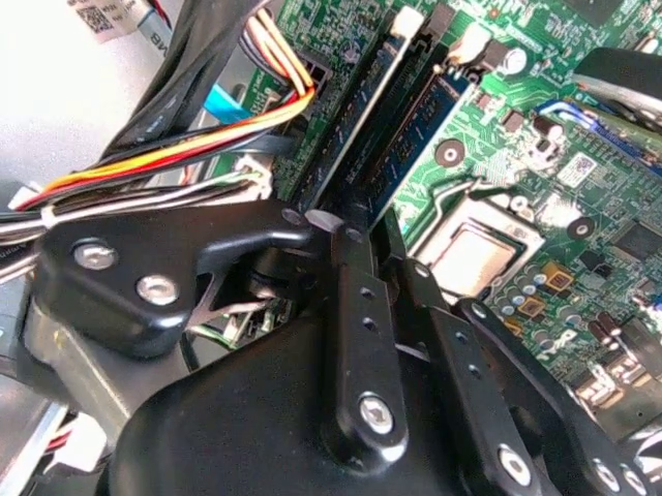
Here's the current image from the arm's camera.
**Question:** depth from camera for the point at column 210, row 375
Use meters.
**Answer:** Around 0.067 meters

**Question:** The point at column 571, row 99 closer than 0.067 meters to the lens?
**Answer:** No

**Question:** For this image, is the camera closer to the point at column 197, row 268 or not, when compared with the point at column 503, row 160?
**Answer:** Yes

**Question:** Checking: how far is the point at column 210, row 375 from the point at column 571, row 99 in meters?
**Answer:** Around 0.149 meters

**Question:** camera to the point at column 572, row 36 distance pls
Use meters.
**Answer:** Around 0.140 meters

